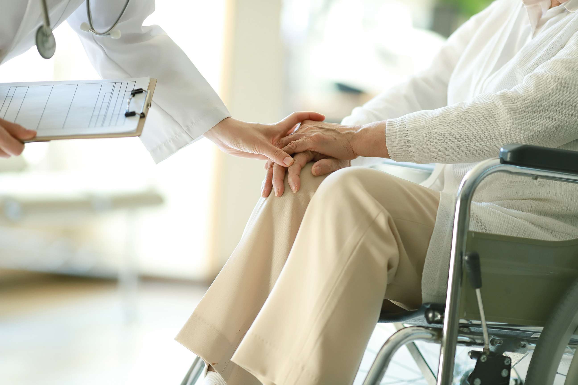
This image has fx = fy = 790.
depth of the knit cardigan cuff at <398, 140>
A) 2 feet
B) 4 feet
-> B
